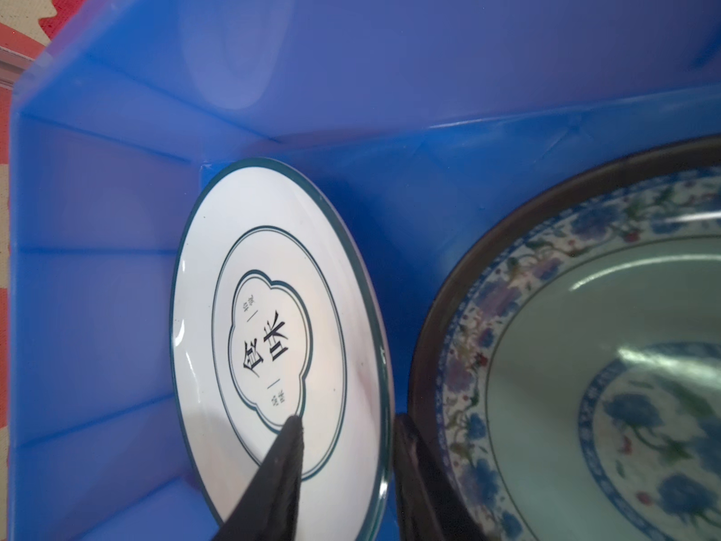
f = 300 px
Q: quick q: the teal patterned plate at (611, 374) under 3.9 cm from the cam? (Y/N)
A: N
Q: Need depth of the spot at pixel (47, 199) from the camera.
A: Around 15.0 cm
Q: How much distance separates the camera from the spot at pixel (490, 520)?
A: Around 10.7 cm
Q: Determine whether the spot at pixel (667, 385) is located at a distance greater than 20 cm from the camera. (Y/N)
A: N
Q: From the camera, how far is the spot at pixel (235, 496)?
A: Around 16.2 cm
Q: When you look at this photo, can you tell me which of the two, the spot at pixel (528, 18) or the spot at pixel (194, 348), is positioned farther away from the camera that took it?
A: The spot at pixel (194, 348)
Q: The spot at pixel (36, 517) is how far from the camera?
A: Around 16.1 cm
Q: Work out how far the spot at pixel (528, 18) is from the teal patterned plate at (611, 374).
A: Around 9.1 cm
